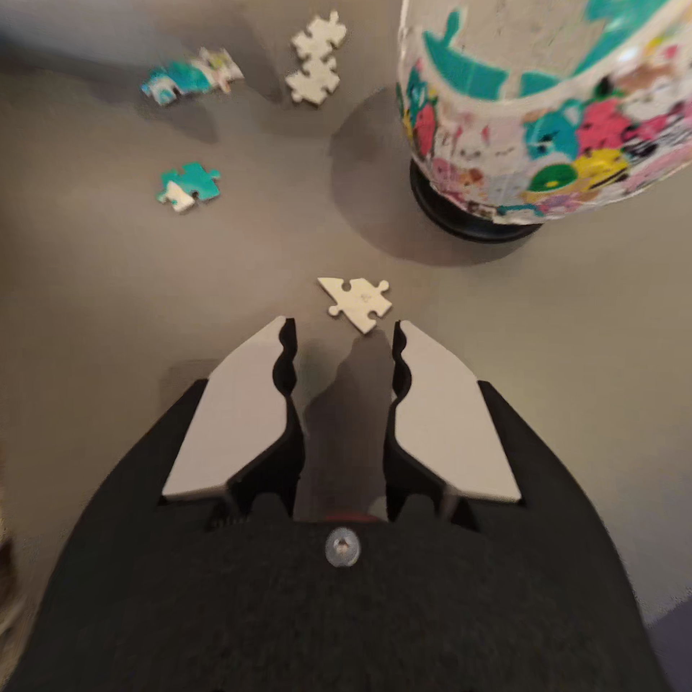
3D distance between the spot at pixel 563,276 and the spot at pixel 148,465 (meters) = 0.21
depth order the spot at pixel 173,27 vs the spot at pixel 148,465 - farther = spot at pixel 173,27
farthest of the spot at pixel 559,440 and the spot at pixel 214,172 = spot at pixel 214,172
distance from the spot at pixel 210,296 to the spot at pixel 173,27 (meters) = 0.21
